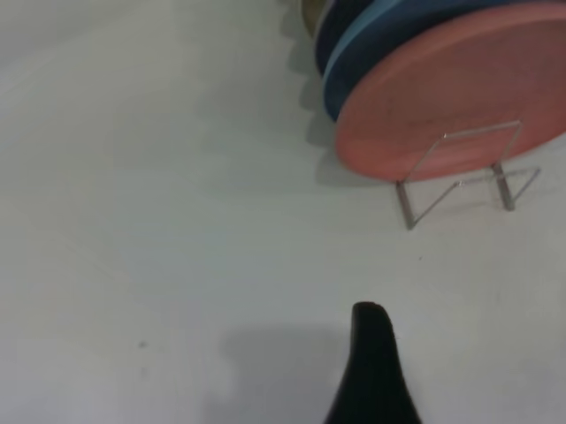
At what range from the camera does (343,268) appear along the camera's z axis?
457 mm

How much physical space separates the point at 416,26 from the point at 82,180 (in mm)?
320

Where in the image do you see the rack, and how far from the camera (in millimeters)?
(465, 181), 470 millimeters

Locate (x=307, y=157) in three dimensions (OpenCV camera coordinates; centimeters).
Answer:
(1.6, -5.5, 48.5)

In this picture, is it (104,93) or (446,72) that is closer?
(446,72)

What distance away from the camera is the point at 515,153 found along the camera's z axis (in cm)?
44.8

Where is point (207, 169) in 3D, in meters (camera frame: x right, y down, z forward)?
(-0.073, -0.044, 0.486)

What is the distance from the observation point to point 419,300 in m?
0.45

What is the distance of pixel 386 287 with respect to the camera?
45.2 cm

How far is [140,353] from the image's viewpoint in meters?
0.45

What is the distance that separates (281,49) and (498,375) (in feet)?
1.12

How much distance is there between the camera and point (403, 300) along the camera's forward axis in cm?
44.8

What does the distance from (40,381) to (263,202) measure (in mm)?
235

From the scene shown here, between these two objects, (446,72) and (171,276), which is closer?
(446,72)

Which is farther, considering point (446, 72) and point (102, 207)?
point (102, 207)

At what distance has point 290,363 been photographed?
1.443 feet

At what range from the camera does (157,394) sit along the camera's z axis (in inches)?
17.30

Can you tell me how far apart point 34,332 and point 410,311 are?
31.3cm
